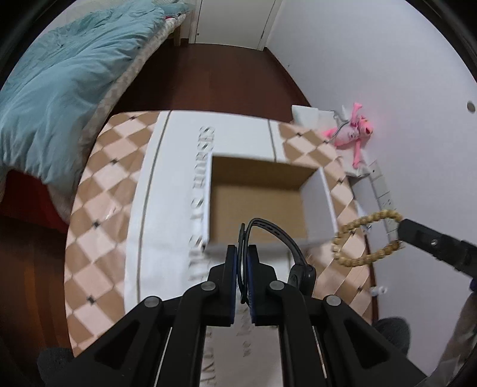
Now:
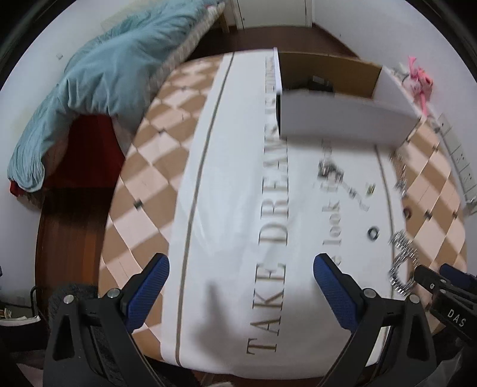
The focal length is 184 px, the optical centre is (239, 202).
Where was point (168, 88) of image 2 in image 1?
[99, 154]
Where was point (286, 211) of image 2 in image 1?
hidden
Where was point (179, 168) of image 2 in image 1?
[119, 273]
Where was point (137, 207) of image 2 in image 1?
[91, 302]
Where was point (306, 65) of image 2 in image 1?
[238, 166]
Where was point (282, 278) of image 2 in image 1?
[211, 356]
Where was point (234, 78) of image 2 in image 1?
[164, 159]
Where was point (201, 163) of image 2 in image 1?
[137, 272]
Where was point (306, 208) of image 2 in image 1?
hidden
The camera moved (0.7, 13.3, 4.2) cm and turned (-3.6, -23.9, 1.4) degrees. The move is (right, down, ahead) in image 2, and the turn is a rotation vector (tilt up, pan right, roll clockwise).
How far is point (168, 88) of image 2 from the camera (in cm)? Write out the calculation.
Same point in image 1: (99, 154)
Lens distortion: too large to triangulate
Depth ≈ 31.0 cm
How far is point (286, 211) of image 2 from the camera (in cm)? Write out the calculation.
Same point in image 1: hidden, so can't triangulate
Depth ≈ 18.0 cm
